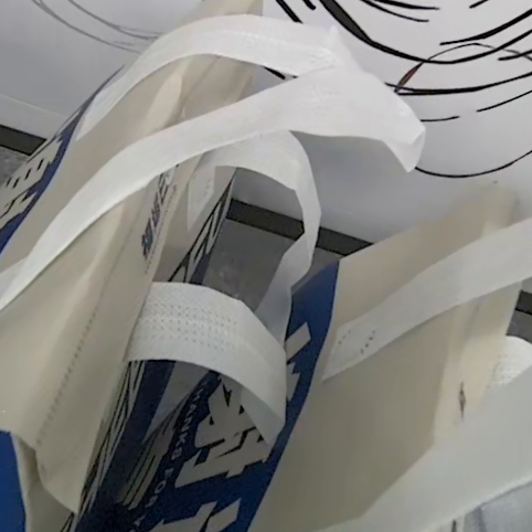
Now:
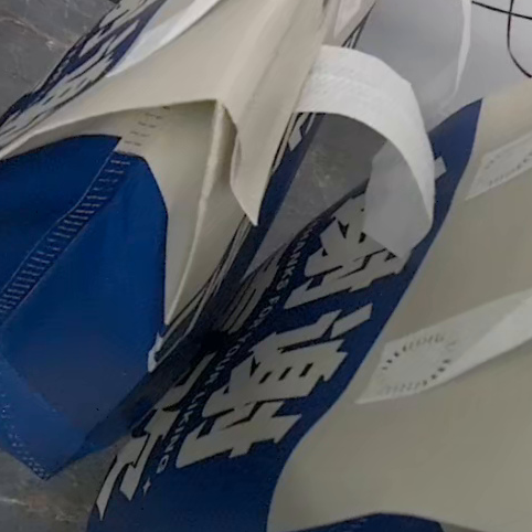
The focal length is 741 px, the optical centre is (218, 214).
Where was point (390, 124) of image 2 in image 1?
[219, 354]
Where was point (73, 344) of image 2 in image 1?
out of view
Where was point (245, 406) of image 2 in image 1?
out of view
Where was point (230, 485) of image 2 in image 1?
out of view
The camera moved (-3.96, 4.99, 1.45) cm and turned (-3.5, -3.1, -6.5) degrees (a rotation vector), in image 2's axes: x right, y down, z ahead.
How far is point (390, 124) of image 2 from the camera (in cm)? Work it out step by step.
Same point in image 1: (219, 354)
Lens distortion: small, but non-square pixels can throw off triangulation
Depth ~ 21.2 cm
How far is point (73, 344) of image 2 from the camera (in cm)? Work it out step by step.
Same point in image 1: out of view, so can't triangulate
Depth ~ 28.1 cm
